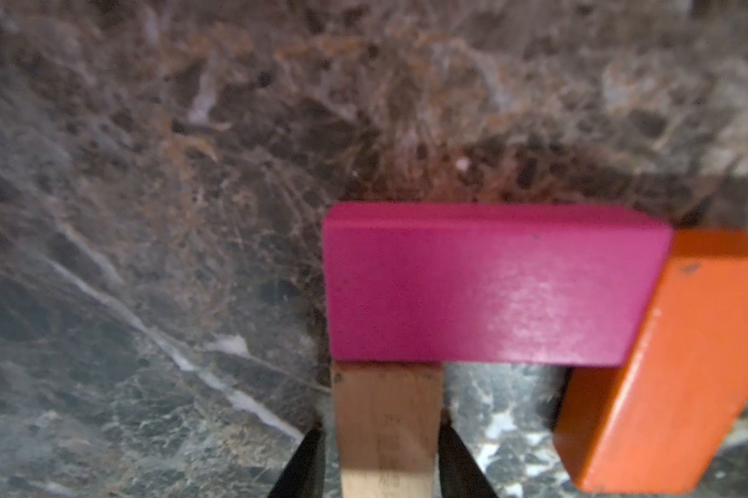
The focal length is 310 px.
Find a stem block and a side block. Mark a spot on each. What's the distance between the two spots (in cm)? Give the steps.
Stem block: pixel (386, 456), depth ≈ 7.8 cm
Side block: pixel (691, 364), depth ≈ 6.3 cm
Gap across the image ≈ 6.6 cm
Depth gap = 7.8 - 6.3 = 1.5 cm
Total distance = √(gap across the image² + depth gap²) = √(6.6² + 1.5²) = 6.8 cm
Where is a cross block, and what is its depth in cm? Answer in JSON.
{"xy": [485, 283], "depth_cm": 5.8}
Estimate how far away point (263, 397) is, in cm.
9.1
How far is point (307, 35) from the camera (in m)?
0.06
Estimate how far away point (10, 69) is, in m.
0.06
